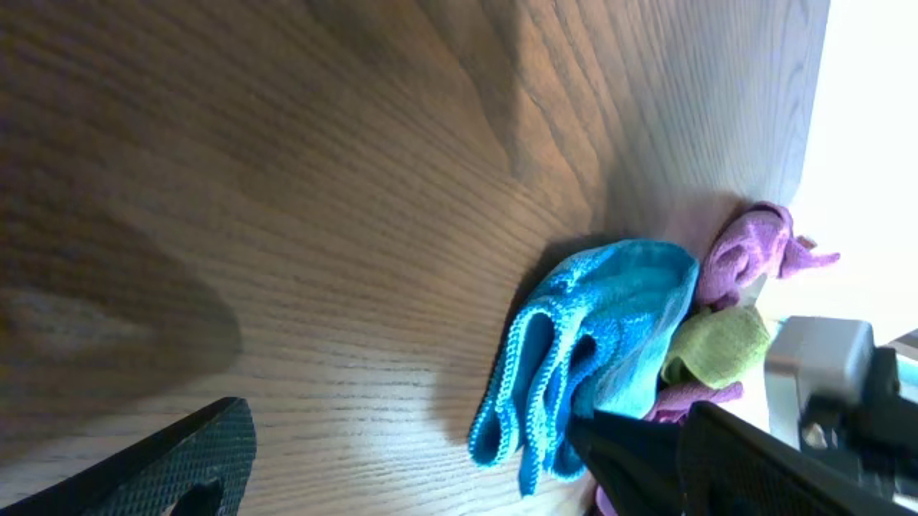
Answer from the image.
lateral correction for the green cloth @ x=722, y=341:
Right
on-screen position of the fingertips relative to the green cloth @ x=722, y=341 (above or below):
Below
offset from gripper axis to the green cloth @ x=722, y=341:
0.245 meters to the right, 0.190 meters down
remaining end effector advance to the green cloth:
0.288 meters
